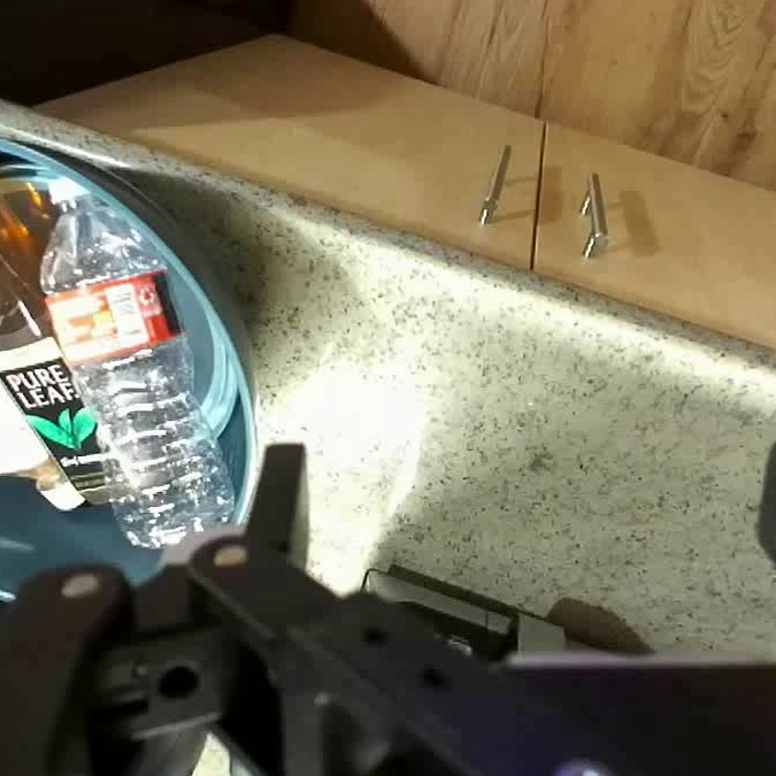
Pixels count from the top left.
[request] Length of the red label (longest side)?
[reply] 2.3 in
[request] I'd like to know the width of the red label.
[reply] 1.4 in
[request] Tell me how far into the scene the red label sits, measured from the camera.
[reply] 16.8 in
